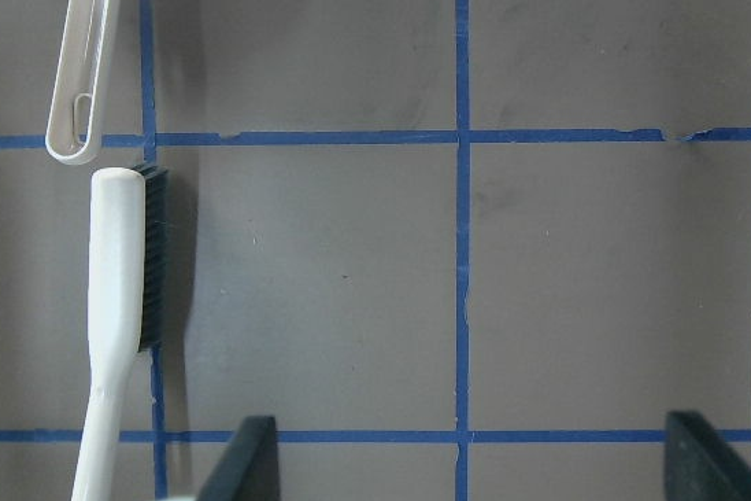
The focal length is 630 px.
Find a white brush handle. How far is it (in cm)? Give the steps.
Location: (118, 187)
Edges: (90, 347), (136, 350)
Size in pixels = √((136 - 90)² + (350 - 347)²) = 46 px
Actual size ≈ 3.1 cm
Distance from the camera = focal length × actual size / size in pixels = 630 × 3.1 / 46 = 42.5 cm
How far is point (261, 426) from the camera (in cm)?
13.8
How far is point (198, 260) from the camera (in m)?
0.500
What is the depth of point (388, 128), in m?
0.490
